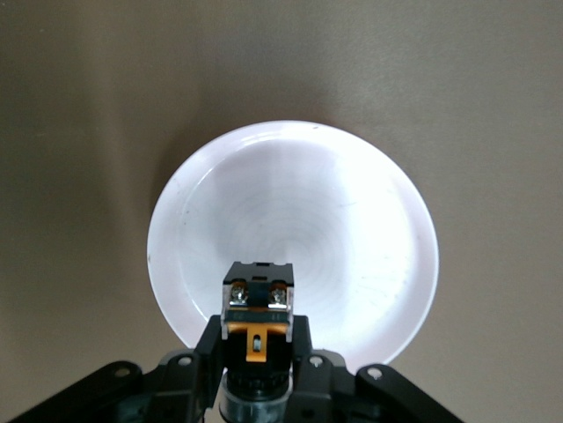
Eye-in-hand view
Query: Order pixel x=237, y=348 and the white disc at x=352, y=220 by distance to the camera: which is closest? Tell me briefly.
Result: The nearer to the camera, of pixel x=237, y=348 and the white disc at x=352, y=220, is pixel x=237, y=348.
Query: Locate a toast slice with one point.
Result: This image doesn't seem to have a toast slice in it.
